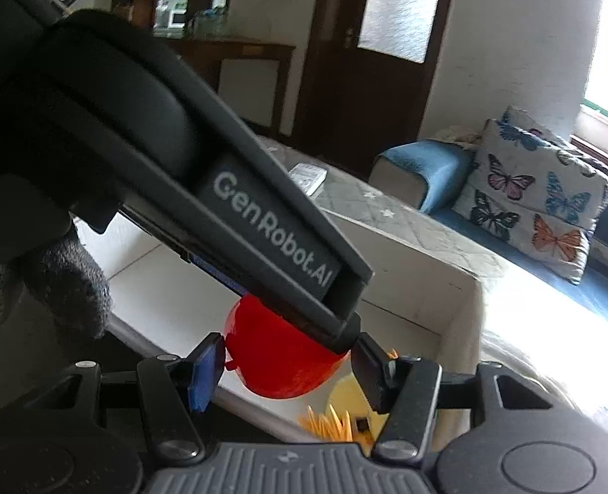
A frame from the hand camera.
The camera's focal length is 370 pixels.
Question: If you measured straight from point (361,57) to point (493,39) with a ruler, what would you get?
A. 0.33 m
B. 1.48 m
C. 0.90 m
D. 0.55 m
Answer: C.

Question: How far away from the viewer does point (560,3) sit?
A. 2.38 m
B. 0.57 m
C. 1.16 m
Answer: C.

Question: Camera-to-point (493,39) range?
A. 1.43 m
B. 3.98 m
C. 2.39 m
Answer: A.

